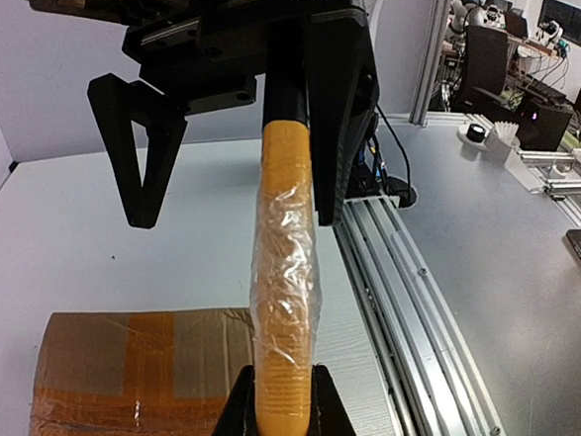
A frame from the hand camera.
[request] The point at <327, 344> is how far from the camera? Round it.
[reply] 39 centimeters, roughly.
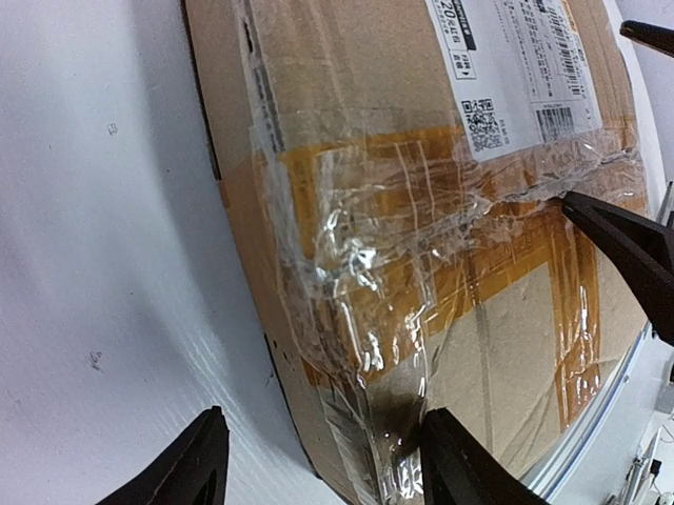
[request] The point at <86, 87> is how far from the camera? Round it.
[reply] 11 centimeters, roughly.
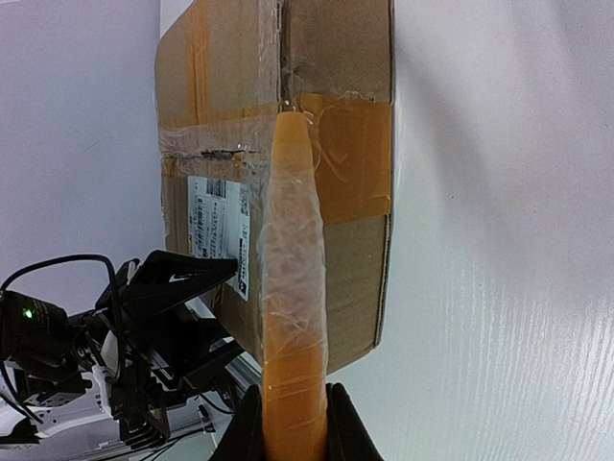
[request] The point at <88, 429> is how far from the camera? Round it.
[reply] 56 centimeters, roughly.
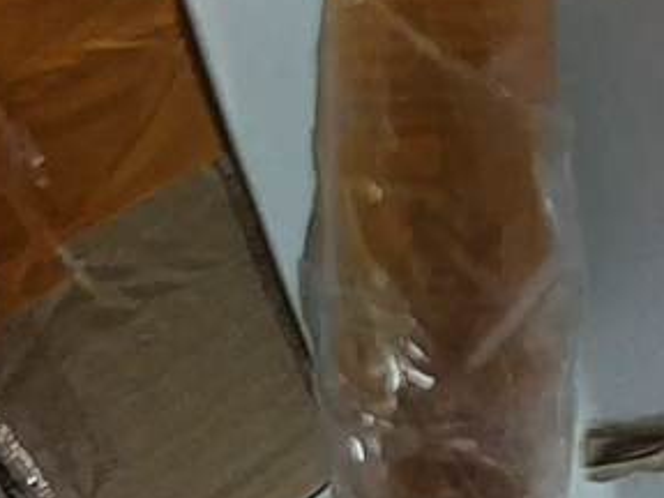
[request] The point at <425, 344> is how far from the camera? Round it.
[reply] 6 centimeters, roughly.
